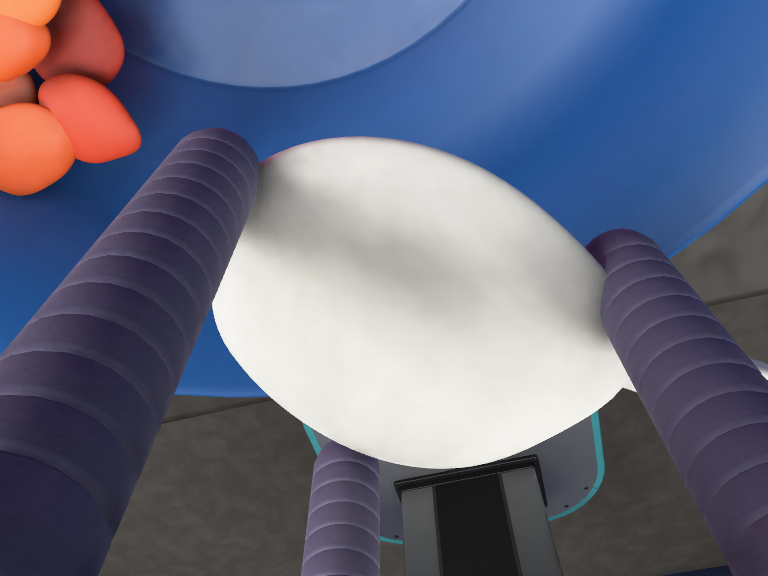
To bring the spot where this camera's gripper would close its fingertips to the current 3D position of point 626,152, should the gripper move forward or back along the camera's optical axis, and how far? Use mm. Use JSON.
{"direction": "forward", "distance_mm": 92}

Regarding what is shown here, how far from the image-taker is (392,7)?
0.928ft

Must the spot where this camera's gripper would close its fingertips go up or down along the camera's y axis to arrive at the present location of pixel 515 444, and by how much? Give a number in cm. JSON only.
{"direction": "down", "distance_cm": 3.1}

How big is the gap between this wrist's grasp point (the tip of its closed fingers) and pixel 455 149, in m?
0.16

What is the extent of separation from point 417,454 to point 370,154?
0.07 m

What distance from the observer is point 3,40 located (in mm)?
218

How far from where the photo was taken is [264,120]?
300 mm

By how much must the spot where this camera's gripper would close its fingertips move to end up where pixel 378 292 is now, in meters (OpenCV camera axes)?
(-0.004, -0.002, -0.027)

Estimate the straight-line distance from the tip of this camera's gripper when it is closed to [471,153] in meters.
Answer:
0.16

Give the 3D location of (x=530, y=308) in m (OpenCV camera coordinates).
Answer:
(0.027, 0.004, 0.113)

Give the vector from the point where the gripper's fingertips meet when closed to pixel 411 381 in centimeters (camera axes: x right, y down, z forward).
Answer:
(0.3, 1.6, -1.7)

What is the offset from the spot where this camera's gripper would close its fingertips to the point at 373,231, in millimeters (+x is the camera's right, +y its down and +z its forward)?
(-4, -13, -31)

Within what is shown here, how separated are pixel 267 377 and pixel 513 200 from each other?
63 mm

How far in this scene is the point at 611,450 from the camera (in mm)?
1473

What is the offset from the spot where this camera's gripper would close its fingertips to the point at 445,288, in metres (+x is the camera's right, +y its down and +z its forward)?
(0.009, -0.003, -0.029)

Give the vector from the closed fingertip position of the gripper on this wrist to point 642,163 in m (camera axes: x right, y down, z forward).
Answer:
(0.092, -0.048, 0.086)

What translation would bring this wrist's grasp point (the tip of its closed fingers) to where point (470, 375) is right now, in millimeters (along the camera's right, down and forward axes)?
(14, 14, -20)

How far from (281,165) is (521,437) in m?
0.07

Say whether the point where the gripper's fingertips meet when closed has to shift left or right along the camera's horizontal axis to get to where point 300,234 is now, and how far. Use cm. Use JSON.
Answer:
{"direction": "left", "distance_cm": 1.8}

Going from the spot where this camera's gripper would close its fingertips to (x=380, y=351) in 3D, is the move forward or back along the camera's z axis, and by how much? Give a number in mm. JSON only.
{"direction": "back", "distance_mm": 20}
